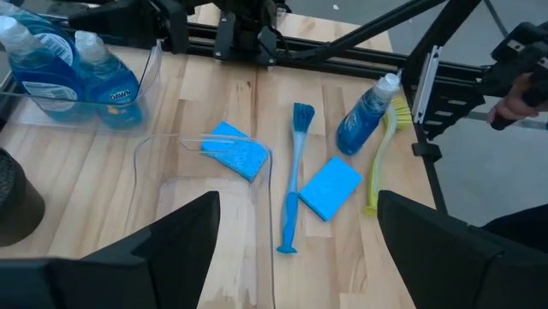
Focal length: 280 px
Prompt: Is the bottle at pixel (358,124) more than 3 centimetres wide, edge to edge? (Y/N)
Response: Y.

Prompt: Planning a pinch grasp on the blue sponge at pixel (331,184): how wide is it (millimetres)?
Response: 62 millimetres.

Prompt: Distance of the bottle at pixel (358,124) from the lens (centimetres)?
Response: 45.1 centimetres.

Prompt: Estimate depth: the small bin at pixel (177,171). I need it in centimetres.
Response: 44.1 centimetres.

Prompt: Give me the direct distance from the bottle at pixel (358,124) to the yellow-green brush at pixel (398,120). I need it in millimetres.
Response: 142 millimetres.

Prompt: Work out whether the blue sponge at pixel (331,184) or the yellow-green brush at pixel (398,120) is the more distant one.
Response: The yellow-green brush.

